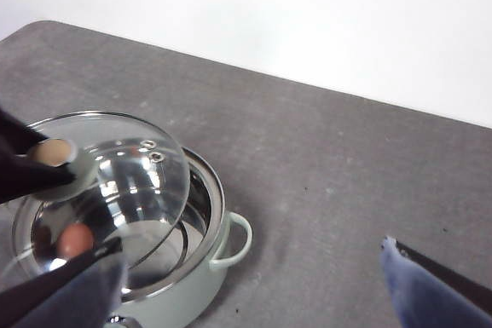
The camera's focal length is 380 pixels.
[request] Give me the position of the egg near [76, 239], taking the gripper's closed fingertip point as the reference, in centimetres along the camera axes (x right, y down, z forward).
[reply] -22.8, 6.0, 36.0
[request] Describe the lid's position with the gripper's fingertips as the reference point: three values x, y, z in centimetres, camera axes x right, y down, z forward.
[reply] -17.3, 0.9, 41.3
